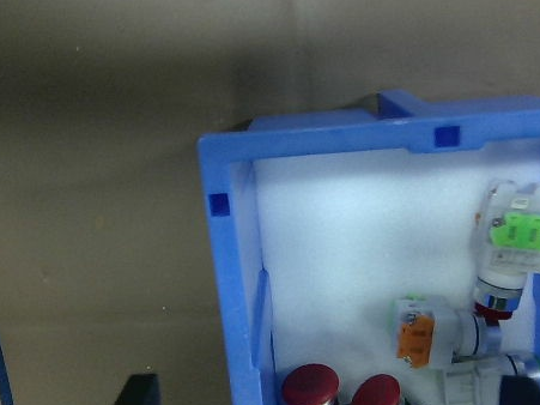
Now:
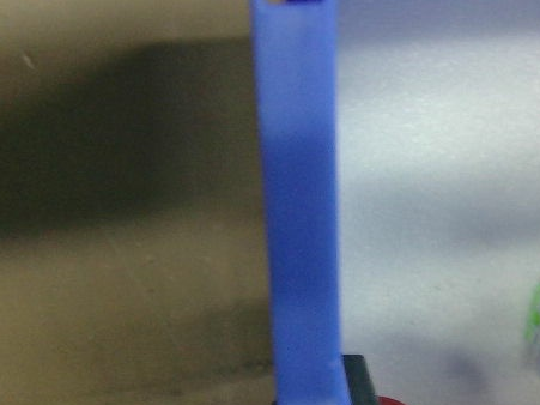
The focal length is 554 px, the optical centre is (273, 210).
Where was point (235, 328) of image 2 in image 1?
out of view
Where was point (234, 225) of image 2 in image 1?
out of view
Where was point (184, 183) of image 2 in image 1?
out of view
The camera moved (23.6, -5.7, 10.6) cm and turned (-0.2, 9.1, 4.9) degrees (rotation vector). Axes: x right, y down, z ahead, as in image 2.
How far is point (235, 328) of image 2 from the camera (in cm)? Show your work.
Match in image 1: out of view, so can't triangulate
Depth ≈ 30.6 cm
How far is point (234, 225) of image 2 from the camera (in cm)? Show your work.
Match in image 1: out of view, so can't triangulate
Depth ≈ 28.9 cm
